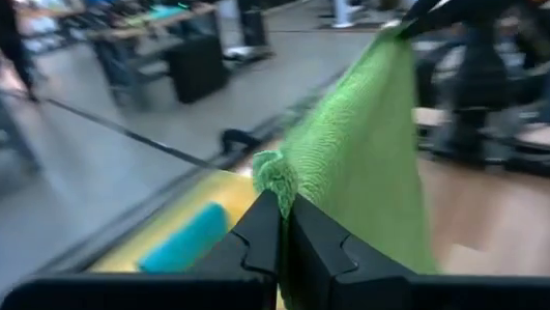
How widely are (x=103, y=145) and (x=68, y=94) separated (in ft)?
6.17

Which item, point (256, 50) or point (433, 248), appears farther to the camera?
point (256, 50)

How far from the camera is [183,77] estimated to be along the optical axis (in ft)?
12.32

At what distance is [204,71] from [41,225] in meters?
2.40

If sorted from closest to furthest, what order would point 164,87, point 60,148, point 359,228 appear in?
point 359,228 < point 60,148 < point 164,87

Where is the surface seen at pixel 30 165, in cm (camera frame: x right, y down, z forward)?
(-234.6, 10.0, 305.8)

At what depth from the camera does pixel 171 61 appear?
372.7 centimetres

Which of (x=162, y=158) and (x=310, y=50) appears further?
(x=310, y=50)

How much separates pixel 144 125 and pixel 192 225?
10.746ft

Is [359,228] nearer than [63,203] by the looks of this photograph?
Yes

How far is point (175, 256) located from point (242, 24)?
4.86 meters

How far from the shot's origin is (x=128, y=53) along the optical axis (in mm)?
3985

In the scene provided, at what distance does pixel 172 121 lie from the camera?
3472 millimetres

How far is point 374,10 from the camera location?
18.389 feet

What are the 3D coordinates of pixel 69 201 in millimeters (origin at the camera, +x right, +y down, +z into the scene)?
(-1566, 356, 2461)

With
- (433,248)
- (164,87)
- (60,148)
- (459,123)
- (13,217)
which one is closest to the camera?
(433,248)

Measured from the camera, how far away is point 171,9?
3.91 metres

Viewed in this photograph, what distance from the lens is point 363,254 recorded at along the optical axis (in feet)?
0.22

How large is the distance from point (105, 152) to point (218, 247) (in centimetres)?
339.5

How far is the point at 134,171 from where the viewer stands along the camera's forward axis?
8.903 feet

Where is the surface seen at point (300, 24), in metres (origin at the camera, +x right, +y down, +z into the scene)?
(0.451, -2.321, 5.947)

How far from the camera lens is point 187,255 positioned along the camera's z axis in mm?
454

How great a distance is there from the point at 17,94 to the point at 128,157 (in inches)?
113.15
